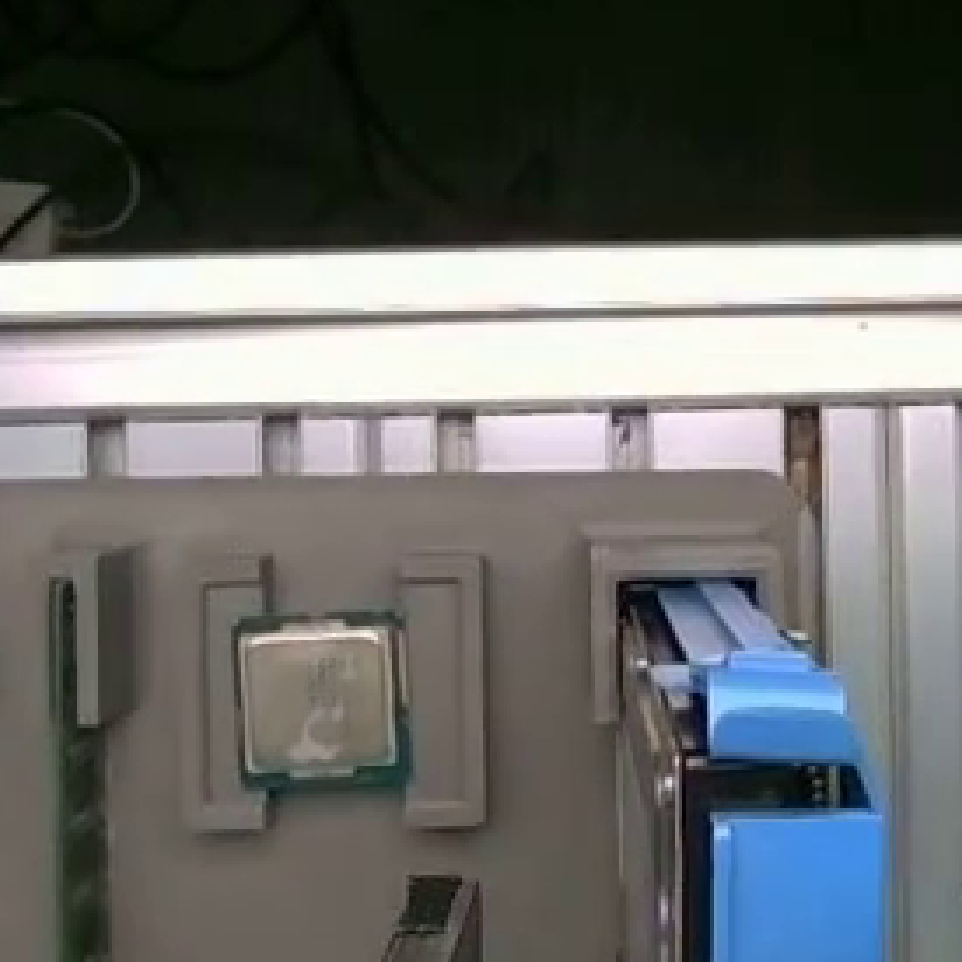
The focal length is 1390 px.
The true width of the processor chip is 3.4 cm.
